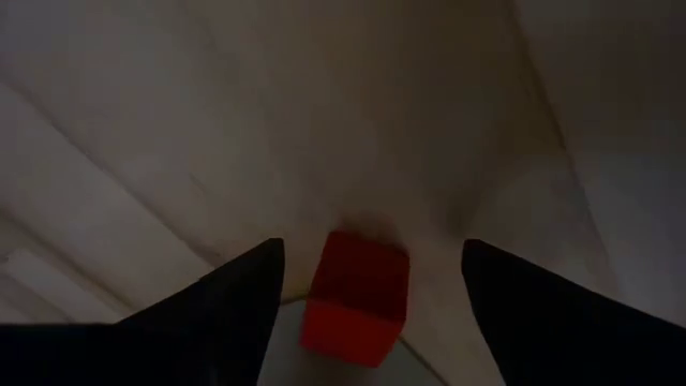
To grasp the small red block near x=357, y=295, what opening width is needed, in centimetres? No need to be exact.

That'd be about 3 centimetres.

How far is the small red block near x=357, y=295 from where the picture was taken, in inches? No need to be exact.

The camera is 4 inches from the small red block near x=357, y=295.

